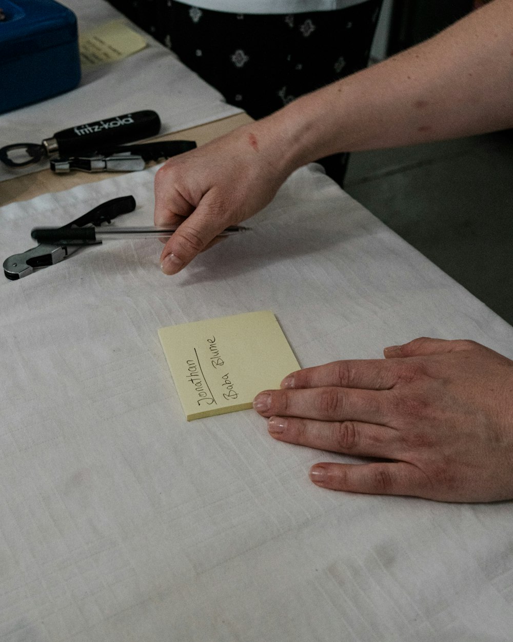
What's the end-to-end length of the ballpoint pen near [111, 233]?
15.0 centimetres.
Set the gripper width for the yellow sticky note near [226, 361]: how wide is it?
7.4 centimetres.
How far from the black plastic handle near [108, 132] is the yellow sticky note near [226, 361]?
25.5 centimetres.
What's the span of the black plastic handle near [108, 132] along its longest direction?
8.2 centimetres.
open gripper how much for the black plastic handle near [108, 132]?
2.1 centimetres.
